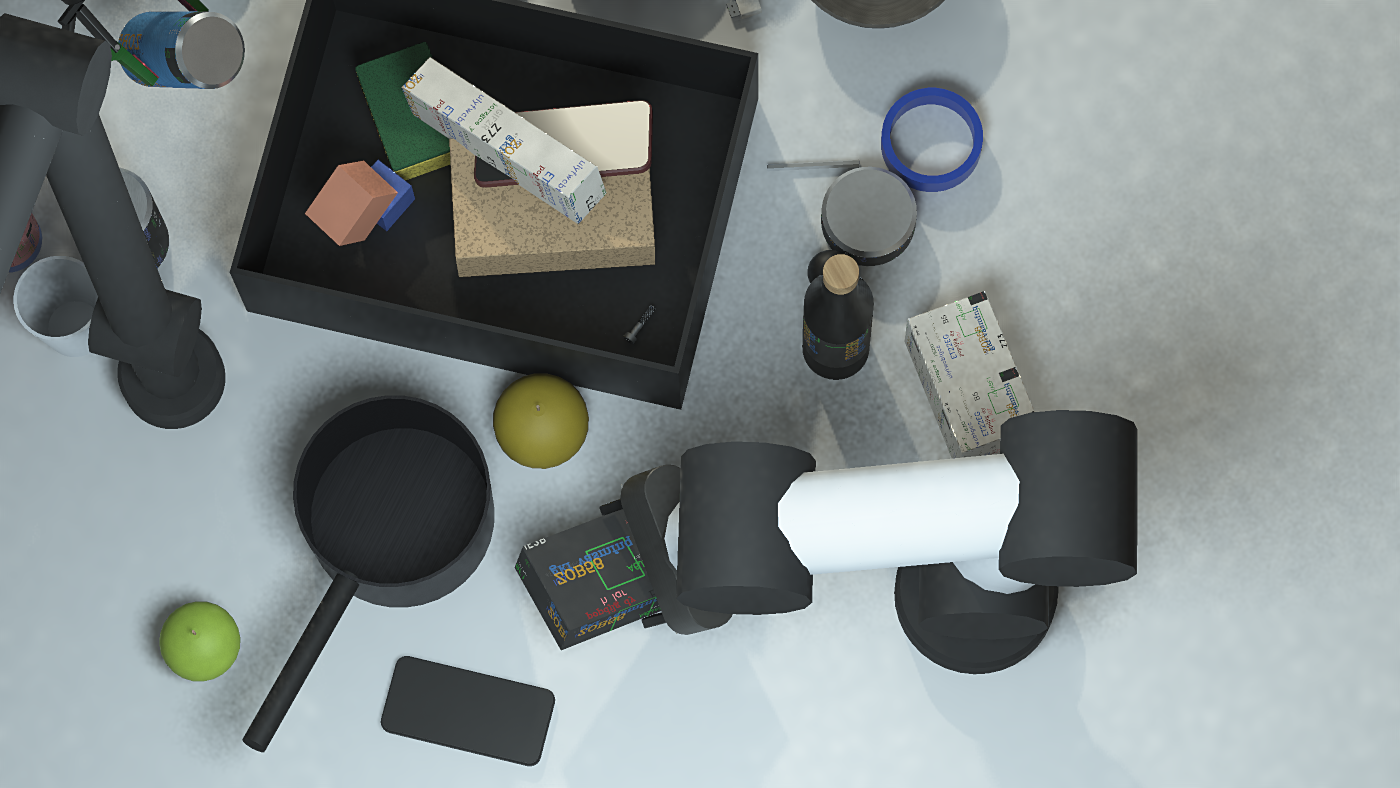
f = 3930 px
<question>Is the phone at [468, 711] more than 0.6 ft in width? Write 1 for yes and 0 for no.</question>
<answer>0</answer>
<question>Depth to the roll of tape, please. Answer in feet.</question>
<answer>11.6 ft</answer>
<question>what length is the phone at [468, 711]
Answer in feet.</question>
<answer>0.5 ft</answer>
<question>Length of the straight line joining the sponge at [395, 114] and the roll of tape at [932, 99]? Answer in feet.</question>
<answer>1.6 ft</answer>
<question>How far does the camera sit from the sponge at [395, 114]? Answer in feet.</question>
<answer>11.5 ft</answer>
